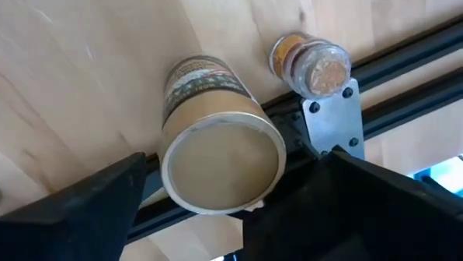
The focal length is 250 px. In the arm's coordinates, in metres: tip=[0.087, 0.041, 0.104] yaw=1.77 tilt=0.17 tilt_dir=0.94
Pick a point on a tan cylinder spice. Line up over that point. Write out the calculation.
Tan cylinder spice: at (223, 164)
Where the gripper would land: (235, 155)
Offset right in the image ~ -0.005 m
Offset up in the image ~ -0.004 m
Image right, in the arm's axes = (cos(yaw), sin(yaw)) = (cos(1.77), sin(1.77)) = (-0.198, 0.980)
Image up, in the arm's axes = (-sin(yaw), cos(yaw)) = (-0.980, -0.198)
Move = offset right * image right + offset up * image up = -0.005 * (-0.198, 0.980) + (-0.004) * (-0.980, -0.198) = (0.005, -0.004) m
Target = tip + move = (0.087, 0.041) + (0.005, -0.004) = (0.092, 0.037) m
Distance to move = sqrt(0.005**2 + (-0.004)**2) = 0.006 m
Lined up to begin with (within 0.02 m)? 0.006 < 0.02, so yes
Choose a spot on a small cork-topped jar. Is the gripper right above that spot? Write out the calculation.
Small cork-topped jar: at (311, 62)
Where the gripper would land: (235, 155)
Offset right in the image ~ 0.061 m
Offset up in the image ~ 0.025 m
Image right, in the arm's axes = (cos(yaw), sin(yaw)) = (cos(1.77), sin(1.77)) = (-0.198, 0.980)
Image up, in the arm's axes = (-sin(yaw), cos(yaw)) = (-0.980, -0.198)
Move = offset right * image right + offset up * image up = 0.061 * (-0.198, 0.980) + 0.025 * (-0.980, -0.198) = (-0.037, 0.055) m
Target = tip + move = (0.087, 0.041) + (-0.037, 0.055) = (0.050, 0.096) m
Distance to move = sqrt((-0.037)**2 + 0.055**2) = 0.066 m
Lined up (within 0.02 m)? 0.066 >= 0.02, so no
